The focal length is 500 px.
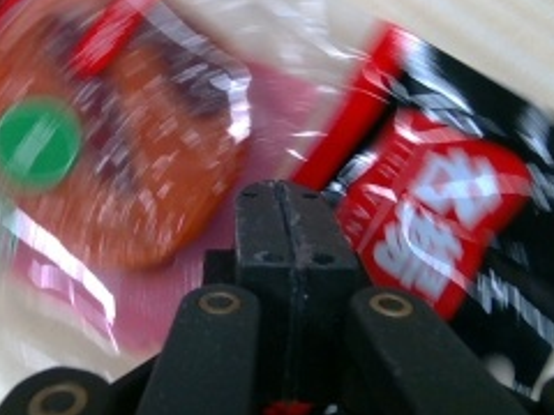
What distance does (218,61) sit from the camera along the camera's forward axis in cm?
10.9

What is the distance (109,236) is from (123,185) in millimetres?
10

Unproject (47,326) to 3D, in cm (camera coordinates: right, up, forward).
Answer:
(-5.2, -2.7, 11.0)

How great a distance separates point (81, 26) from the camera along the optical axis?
107 millimetres

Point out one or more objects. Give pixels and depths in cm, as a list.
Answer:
- red snack packet (84, 125): 9.8 cm

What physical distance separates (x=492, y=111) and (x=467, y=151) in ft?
0.045

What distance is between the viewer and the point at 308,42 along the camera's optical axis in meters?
0.131

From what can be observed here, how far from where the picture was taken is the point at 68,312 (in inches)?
4.38

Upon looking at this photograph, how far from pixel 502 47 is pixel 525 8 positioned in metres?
0.014

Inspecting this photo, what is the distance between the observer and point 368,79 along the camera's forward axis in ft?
0.372

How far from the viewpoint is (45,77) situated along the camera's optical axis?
0.326 ft

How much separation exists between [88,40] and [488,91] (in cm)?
10.0

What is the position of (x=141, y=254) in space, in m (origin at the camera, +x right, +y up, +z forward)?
(-0.026, -0.009, 0.093)

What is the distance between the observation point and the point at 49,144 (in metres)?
0.095

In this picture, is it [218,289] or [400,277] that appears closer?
[218,289]

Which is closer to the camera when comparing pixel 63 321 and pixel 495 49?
pixel 63 321

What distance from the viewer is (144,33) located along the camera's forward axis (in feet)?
0.351

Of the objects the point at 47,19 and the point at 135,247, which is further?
the point at 47,19
